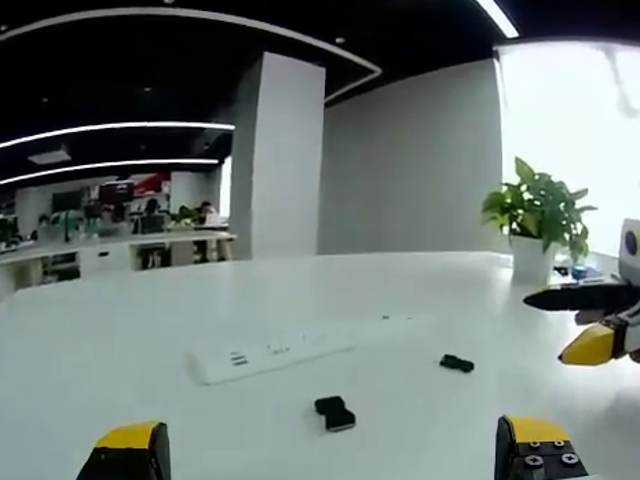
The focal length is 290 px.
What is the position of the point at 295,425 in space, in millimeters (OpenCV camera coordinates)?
(-16, 116, 157)

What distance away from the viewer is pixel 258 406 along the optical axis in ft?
0.575

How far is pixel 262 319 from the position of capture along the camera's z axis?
0.345 metres

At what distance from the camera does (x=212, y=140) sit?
4.909m

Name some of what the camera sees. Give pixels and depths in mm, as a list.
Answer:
- long white power strip (285, 352): 261 mm

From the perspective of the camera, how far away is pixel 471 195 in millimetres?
2198

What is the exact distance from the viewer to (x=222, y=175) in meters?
5.188

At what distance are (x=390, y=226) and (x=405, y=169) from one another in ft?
1.953

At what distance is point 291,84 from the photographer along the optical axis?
8.629 feet

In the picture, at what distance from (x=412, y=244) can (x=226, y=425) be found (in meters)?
2.693

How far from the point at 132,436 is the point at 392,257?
3.075 ft

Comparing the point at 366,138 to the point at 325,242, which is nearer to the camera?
the point at 366,138

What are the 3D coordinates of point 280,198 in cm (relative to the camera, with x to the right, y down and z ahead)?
(-36.1, -38.1, 263.2)

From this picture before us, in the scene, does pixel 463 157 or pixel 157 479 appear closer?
pixel 157 479

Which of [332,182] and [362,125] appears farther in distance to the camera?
[332,182]

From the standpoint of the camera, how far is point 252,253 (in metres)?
2.502

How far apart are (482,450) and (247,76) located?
3.339 m

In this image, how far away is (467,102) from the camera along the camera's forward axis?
2.178 meters
